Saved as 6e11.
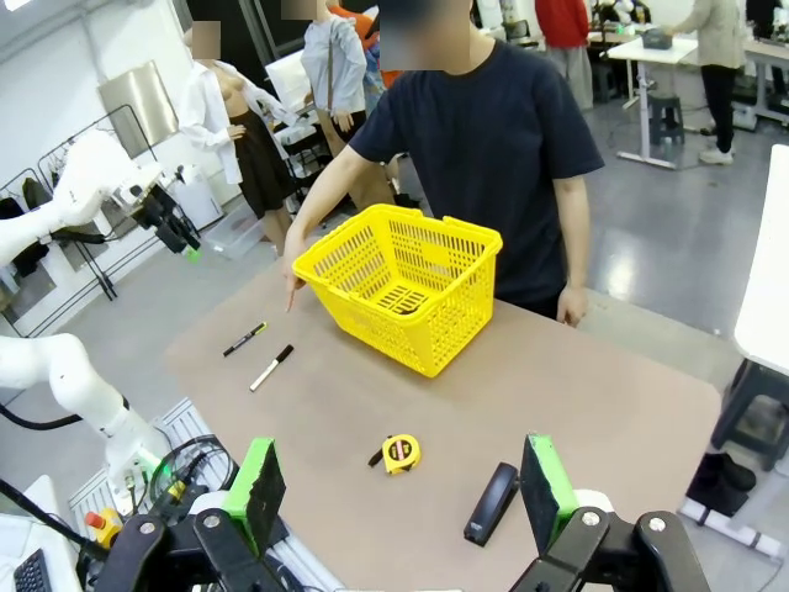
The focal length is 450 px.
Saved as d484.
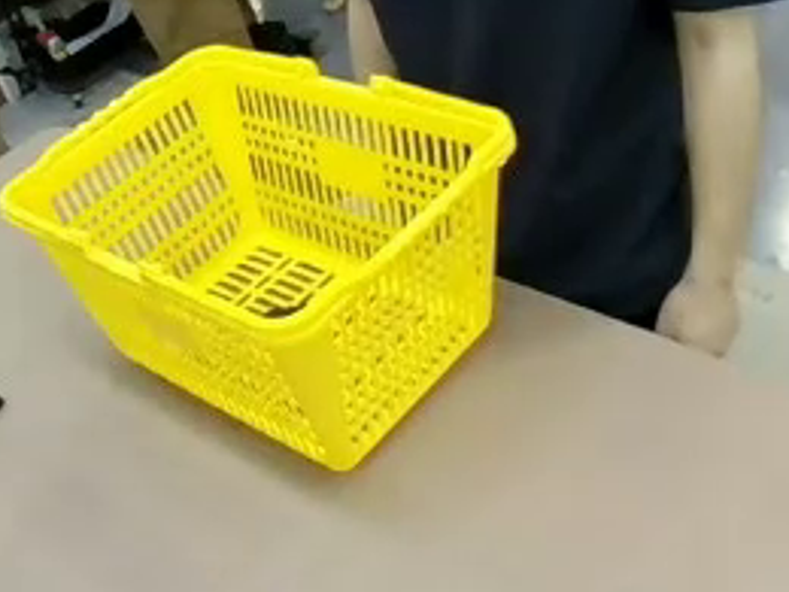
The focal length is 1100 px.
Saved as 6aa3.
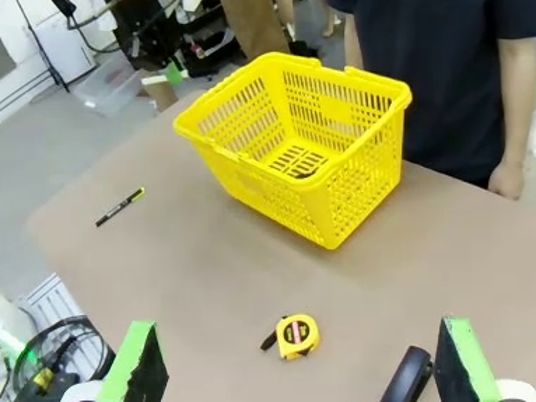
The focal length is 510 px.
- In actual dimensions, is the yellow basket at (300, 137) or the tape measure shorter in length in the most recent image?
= tape measure
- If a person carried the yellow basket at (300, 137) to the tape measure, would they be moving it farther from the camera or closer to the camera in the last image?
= closer
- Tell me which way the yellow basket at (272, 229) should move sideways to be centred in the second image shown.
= right
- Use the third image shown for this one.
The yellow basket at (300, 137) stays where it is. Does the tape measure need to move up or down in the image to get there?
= up
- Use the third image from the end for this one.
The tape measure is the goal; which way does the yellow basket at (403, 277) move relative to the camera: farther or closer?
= closer
